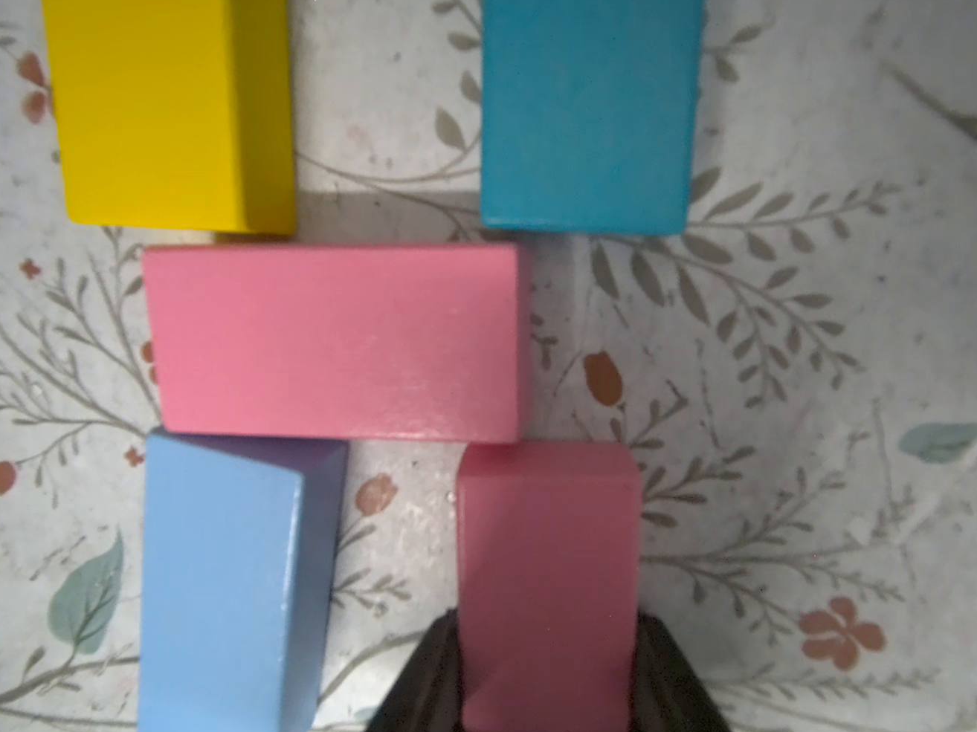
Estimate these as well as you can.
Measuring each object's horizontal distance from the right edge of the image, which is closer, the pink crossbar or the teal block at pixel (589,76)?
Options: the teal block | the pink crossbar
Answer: the teal block
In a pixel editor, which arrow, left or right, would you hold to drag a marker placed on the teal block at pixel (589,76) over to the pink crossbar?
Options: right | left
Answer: left
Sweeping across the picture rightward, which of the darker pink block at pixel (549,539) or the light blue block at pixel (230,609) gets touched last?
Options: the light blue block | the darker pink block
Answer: the darker pink block
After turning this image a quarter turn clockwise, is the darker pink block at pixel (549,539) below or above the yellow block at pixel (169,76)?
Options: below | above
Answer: below
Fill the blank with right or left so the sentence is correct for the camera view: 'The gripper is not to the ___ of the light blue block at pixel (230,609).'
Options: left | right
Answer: left
